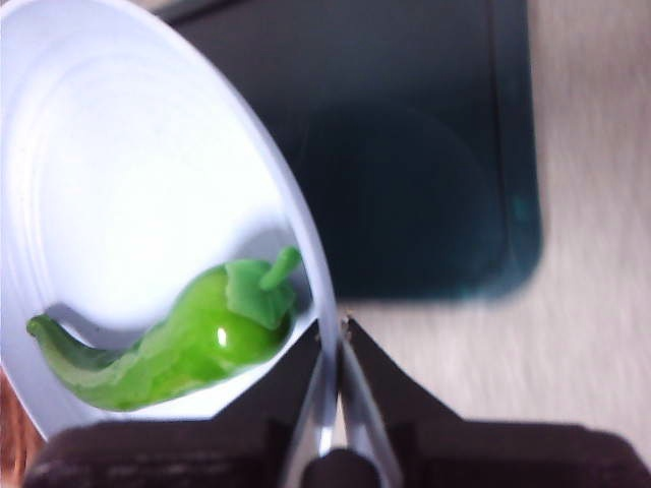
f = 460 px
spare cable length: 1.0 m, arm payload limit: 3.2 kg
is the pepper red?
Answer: no, it's green
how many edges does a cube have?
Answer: A cube has 12 edges.
Please tell me the depth of point 39,106 as seen from the camera. Reply in plain English.
Answer: The depth of point 39,106 is 17.5 cm.
Tell me the distance from the viewpoint to point 457,53. Reply in plain English.
Answer: From where the picture was taken, point 457,53 is about 18.8 cm away.
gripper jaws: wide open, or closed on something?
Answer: closed on the dish rim
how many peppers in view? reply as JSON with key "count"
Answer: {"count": 1}
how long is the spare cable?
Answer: The spare cable is 1.0 m long.
Distance of the pepper near 172,346 from the lens? Reply in plain English.
Answer: From the lens, the pepper near 172,346 is about 13.2 cm away.
